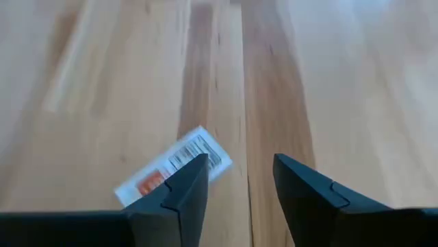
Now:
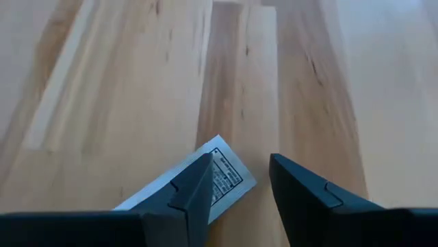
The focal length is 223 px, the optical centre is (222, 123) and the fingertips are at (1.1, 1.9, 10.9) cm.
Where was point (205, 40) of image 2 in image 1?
[186, 34]
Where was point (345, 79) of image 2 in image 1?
[296, 66]
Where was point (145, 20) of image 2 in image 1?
[137, 17]
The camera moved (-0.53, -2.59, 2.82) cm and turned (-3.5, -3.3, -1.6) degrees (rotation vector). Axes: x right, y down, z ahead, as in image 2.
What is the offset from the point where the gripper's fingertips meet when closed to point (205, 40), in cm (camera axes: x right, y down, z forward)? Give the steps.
In image 1: (186, 34)
Lens distortion: small
With the camera's turn undone = (186, 34) rotated by (3.5, 3.3, 1.6) degrees = (201, 18)
Shift in y = 18 - 40 = -22 px
Pixels from centre = 18 - 123 = -105 px
Depth = (focal length × move down - pixels from centre × move ahead) / shift = (223 × (-2.59) - (-105) × 2.82) / (-22) = (-577.57 - (-296.1)) / (-22) = -281.47 / (-22) = 12.8 cm
Right of the camera = (x - centre x) × depth / focal length = (205 - 222) × 12.8 / 223 = -1.0 cm
Down from the camera = (y - centre y) × depth / focal length = (40 - 123) × 12.8 / 223 = -4.8 cm
Offset = (right, down, depth) - fingertips = (-1.0, -4.8, 12.8) - (1.1, 1.9, 10.9) = (-2.1, -6.7, 1.9) cm
Is that point where the fingertips would close? no
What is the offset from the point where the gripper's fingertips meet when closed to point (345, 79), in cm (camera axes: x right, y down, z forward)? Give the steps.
In image 1: (296, 66)
Lens distortion: small
With the camera's turn undone = (296, 66) rotated by (3.5, 3.3, 1.6) degrees = (314, 52)
Shift in x = 314 - 345 = -31 px
Pixels from centre = 314 - 222 = 92 px
Depth = (focal length × move right - pixels from centre × move ahead) / shift = (223 × (-0.53) - 92 × 2.82) / (-31) = (-118.19 - 259.44) / (-31) = -377.63 / (-31) = 12.2 cm
Right of the camera = (x - centre x) × depth / focal length = (345 - 222) × 12.2 / 223 = 6.7 cm
Down from the camera = (y - centre y) × depth / focal length = (79 - 123) × 12.2 / 223 = -2.4 cm
Offset = (right, down, depth) - fingertips = (6.7, -2.4, 12.2) - (1.1, 1.9, 10.9) = (5.6, -4.3, 1.3) cm
Is that point where the fingertips would close? no
